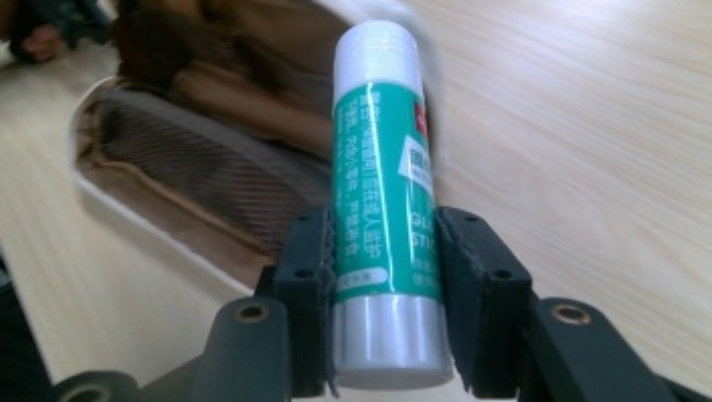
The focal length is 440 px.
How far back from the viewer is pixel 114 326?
0.698 ft

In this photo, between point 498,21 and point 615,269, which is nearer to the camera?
point 615,269

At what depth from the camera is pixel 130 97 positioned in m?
0.248

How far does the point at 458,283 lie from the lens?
84 millimetres

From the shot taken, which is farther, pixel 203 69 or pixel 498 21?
pixel 498 21

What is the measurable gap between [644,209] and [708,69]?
140 mm

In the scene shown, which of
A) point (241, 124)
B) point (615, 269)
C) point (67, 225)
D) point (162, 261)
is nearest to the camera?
point (615, 269)

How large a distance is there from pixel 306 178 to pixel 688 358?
182mm

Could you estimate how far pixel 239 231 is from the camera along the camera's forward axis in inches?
9.34

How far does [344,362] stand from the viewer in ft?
0.265

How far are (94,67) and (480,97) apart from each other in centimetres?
32.0

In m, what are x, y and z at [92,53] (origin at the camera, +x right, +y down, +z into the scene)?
(-0.236, -0.132, 0.389)

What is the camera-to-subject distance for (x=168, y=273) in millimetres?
230

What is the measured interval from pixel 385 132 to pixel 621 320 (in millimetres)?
154

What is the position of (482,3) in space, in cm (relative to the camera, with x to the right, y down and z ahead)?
(10.7, -16.8, 38.1)

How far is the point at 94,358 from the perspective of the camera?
20.3cm

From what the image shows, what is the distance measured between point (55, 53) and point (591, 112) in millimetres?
436

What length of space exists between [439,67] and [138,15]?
205 millimetres

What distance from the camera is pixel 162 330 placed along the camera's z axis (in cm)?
20.9

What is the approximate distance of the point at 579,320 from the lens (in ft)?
0.228

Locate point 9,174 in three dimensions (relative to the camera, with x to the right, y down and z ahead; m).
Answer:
(-0.237, -0.018, 0.293)

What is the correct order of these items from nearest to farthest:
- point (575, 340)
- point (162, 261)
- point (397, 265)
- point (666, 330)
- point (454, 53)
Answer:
point (575, 340) → point (397, 265) → point (666, 330) → point (162, 261) → point (454, 53)

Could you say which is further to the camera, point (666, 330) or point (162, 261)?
point (162, 261)
